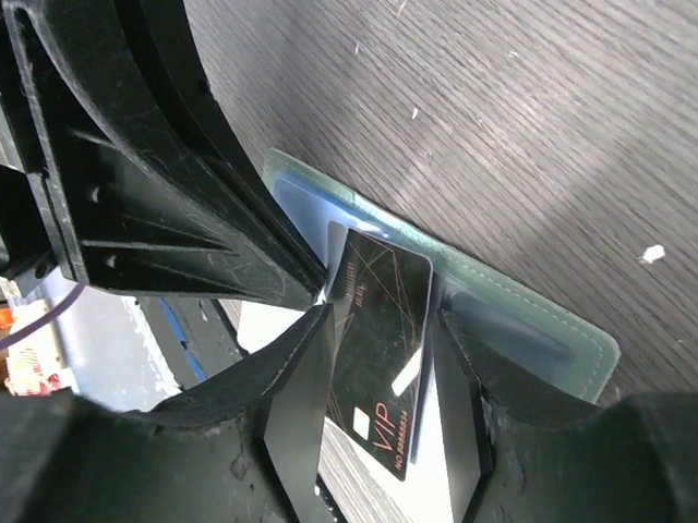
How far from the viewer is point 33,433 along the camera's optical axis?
3.5 cm

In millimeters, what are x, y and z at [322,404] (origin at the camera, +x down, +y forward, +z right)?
(39, 128, -7)

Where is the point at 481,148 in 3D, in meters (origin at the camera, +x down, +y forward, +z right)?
(-0.032, 0.132, 0.038)

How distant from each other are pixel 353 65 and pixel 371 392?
0.386 feet

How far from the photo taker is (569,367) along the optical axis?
122mm

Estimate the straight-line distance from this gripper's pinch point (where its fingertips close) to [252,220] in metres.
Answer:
0.053

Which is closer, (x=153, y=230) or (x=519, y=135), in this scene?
(x=519, y=135)

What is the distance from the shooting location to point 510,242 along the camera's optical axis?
13.0cm

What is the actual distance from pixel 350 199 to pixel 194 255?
5.9cm

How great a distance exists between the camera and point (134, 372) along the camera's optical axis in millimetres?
440

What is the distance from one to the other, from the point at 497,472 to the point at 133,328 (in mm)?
410

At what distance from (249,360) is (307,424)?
20 mm

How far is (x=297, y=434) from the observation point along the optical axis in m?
0.095

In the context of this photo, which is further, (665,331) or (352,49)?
(352,49)

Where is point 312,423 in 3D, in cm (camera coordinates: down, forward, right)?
(3.8, 11.2, -0.8)

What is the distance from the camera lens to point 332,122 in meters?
0.178

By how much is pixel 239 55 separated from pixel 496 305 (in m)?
0.164

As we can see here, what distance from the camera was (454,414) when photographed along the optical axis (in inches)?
3.71

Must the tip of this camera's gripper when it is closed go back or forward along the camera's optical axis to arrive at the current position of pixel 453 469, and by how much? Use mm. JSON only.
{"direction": "back", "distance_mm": 49}

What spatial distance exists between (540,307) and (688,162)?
0.050 metres

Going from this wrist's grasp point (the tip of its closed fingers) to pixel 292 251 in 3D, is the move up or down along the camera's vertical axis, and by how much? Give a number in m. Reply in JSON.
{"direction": "up", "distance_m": 0.021}

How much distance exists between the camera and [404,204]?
0.158 meters

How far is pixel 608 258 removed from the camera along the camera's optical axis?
0.362ft

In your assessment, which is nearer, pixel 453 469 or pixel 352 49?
pixel 453 469

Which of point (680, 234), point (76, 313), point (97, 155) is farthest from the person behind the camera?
point (76, 313)

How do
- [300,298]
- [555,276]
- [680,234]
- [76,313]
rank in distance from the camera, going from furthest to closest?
[76,313]
[300,298]
[555,276]
[680,234]

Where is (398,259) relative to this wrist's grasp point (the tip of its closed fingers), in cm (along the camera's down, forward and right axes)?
(-1.8, 0.9, 0.7)
